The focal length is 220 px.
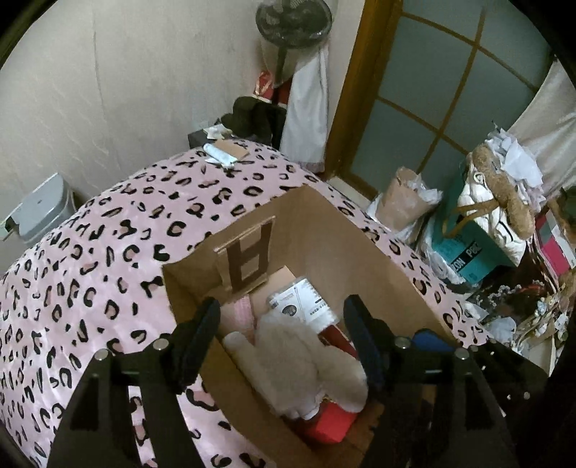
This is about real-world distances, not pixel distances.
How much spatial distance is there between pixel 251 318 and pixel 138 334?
159 millimetres

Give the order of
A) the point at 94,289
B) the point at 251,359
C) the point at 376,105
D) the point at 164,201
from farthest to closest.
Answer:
the point at 376,105 > the point at 164,201 > the point at 94,289 > the point at 251,359

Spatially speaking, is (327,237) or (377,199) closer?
(327,237)

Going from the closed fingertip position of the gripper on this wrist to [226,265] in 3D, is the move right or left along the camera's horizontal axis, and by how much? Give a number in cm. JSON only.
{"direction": "left", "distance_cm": 4.7}

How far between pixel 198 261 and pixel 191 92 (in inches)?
43.67

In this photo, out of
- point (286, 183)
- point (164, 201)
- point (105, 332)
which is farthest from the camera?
point (286, 183)

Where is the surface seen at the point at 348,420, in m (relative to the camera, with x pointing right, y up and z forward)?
(0.071, -0.193, 0.173)

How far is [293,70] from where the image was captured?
2.896ft

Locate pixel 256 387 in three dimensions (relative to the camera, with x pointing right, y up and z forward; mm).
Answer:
(-24, -136, 173)

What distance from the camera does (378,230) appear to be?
418 mm

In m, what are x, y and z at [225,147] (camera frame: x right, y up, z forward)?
(-0.144, 0.238, 0.517)

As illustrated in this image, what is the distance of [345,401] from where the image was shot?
16.6cm

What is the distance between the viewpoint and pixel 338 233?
192 millimetres

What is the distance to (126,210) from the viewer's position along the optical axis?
0.356 metres

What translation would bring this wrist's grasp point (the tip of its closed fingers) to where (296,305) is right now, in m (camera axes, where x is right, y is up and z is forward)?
(0.017, -0.041, 0.127)

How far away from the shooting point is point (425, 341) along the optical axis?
118 millimetres

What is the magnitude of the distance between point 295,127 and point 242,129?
275 mm

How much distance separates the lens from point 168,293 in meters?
0.127

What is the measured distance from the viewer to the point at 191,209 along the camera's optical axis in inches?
14.78

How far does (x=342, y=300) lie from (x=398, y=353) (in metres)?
0.173

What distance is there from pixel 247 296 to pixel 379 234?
0.281m

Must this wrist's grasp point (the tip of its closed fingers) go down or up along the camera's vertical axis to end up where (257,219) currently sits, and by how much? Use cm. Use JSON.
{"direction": "up", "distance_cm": 5.2}

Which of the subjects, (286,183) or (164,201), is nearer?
(164,201)

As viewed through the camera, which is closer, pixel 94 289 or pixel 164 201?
pixel 94 289

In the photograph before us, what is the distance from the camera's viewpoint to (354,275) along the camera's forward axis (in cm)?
20.1

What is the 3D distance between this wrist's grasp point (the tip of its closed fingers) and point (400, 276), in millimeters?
95

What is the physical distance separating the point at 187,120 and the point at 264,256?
109.8cm
